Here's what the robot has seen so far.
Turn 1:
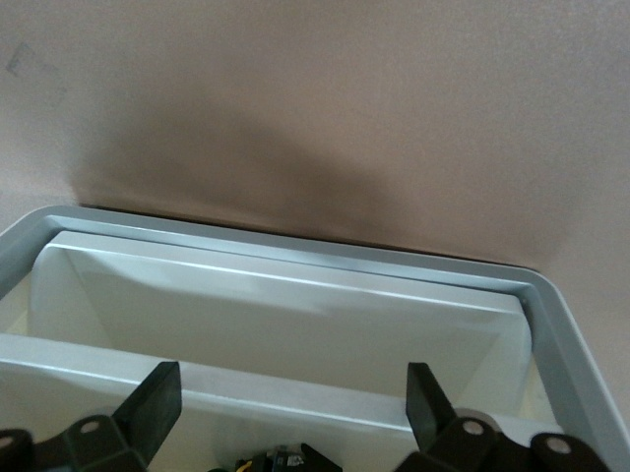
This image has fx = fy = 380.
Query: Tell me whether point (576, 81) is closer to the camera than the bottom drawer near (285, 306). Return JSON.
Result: {"answer": true}
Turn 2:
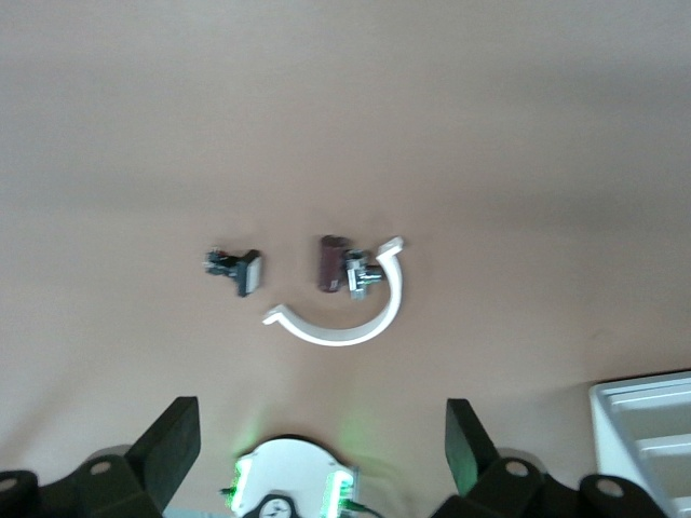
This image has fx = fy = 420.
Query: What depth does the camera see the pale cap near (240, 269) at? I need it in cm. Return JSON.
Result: {"answer_cm": 47.7}
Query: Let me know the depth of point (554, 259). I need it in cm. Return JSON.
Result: {"answer_cm": 46.0}
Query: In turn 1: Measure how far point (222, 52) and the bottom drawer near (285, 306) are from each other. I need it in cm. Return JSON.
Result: {"answer_cm": 12.6}
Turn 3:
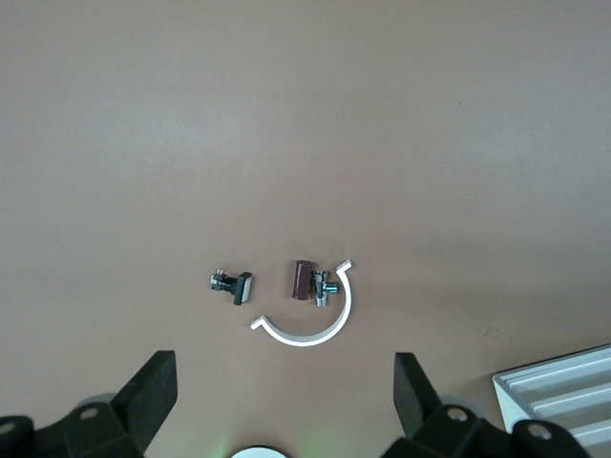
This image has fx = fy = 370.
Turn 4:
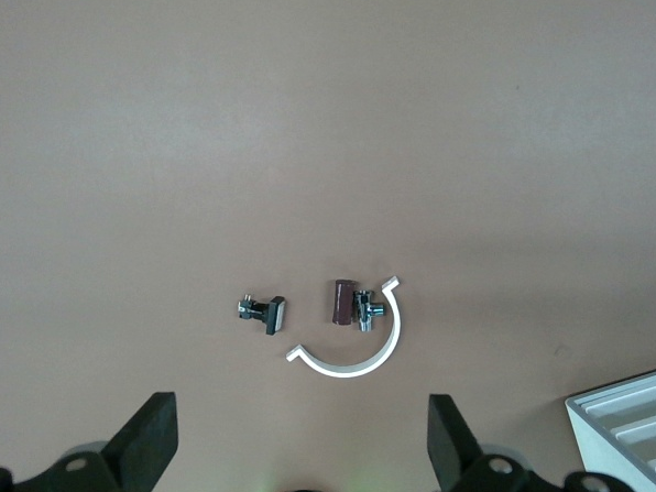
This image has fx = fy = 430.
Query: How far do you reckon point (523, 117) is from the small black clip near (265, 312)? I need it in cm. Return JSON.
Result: {"answer_cm": 44.5}
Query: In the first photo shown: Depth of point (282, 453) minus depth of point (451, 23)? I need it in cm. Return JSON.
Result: {"answer_cm": 3.6}
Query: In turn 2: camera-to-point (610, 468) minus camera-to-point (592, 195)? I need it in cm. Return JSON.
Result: {"answer_cm": 11.3}
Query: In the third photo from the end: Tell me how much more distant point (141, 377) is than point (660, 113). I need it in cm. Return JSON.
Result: {"answer_cm": 25.4}
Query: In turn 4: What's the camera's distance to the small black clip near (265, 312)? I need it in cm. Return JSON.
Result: {"answer_cm": 60.8}
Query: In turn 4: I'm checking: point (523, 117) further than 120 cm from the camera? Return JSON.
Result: {"answer": false}
